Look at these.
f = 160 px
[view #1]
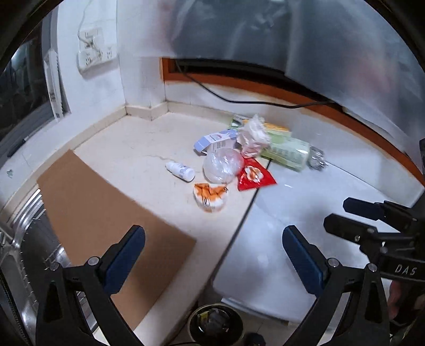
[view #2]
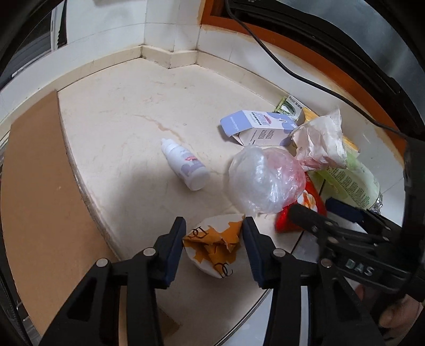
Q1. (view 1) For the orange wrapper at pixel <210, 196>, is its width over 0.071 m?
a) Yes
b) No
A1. b) No

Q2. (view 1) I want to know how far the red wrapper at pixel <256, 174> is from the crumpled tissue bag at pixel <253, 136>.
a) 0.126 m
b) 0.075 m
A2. b) 0.075 m

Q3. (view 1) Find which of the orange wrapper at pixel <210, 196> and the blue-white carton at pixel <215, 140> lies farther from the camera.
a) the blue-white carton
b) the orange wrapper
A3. a) the blue-white carton

